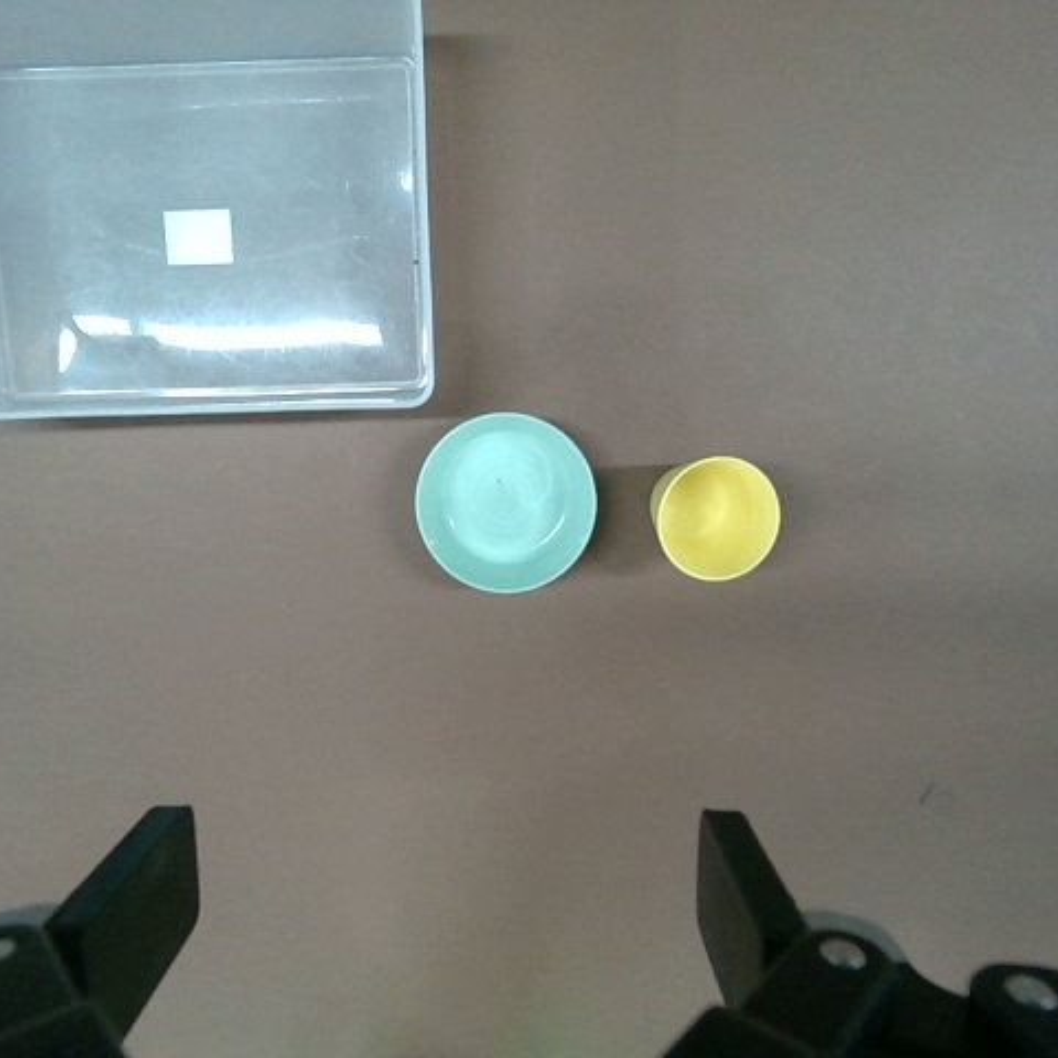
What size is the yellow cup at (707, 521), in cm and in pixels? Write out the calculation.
Actual size ≈ 8.1 cm
Endpoints: (660, 538), (777, 498)
Size in pixels = √((777 − 660)² + (538 − 498)²) = 124 px
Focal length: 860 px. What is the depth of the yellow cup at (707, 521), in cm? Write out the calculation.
Distance from the camera = focal length × actual size / size in pixels = 860 × 8.1 / 124 = 56.2 cm
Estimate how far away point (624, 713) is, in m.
0.633
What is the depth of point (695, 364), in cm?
59.4
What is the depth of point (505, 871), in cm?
65.2
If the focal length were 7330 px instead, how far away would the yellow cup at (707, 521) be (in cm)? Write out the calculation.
Distance from the camera = focal length × actual size / size in pixels = 7330 × 8.1 / 124 = 478.8 cm
